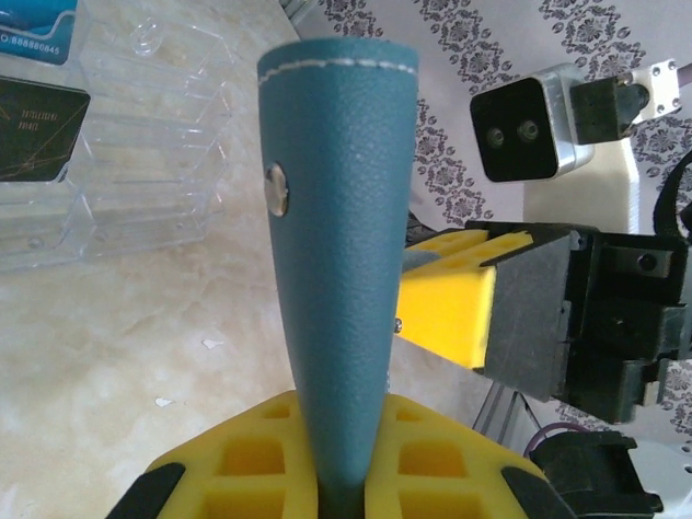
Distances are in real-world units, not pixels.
<question>Give me the direct distance from the spot at pixel <218, 241> to the spot at pixel <498, 115>. Round it.</question>
<answer>Measured in 3D, the distance from the spot at pixel <218, 241> to the spot at pixel <498, 115> is 23 centimetres.</answer>
<question>Can you see whether the spot at pixel <632, 435> or the spot at pixel <521, 288> is farther from the camera?</question>
<answer>Seen from the camera, of the spot at pixel <632, 435> and the spot at pixel <521, 288> the further one is the spot at pixel <632, 435>.</answer>
<question>So how far away from us is the spot at pixel <218, 241> in this picture? Round it.</question>
<answer>In this image, the depth of the spot at pixel <218, 241> is roughly 33 centimetres.</answer>
